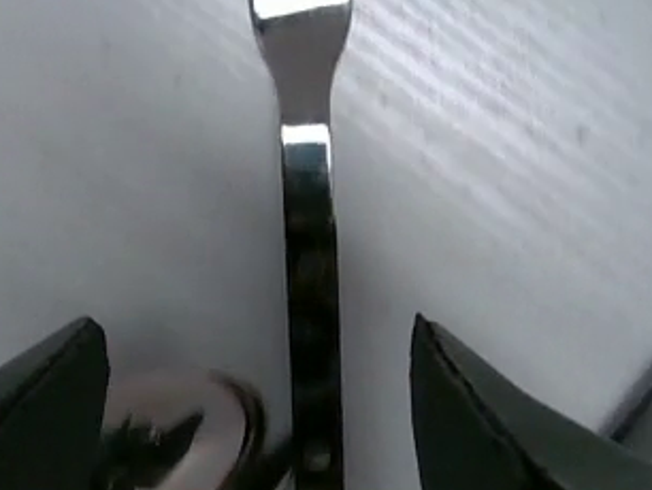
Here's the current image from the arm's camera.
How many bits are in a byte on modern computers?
Eight bits
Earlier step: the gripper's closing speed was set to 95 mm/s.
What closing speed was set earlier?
The closing speed was set to 95 mm/s.
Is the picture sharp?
No, the picture is rather soft and blurry.
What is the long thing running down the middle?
It is a shiny metal utensil or tool with a narrow, dark-looking shaft that widens at the top, but its exact type isn't clear.
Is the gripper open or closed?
The gripper is open, with a wide gap between its two fingers.
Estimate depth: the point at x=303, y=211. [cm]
19.5
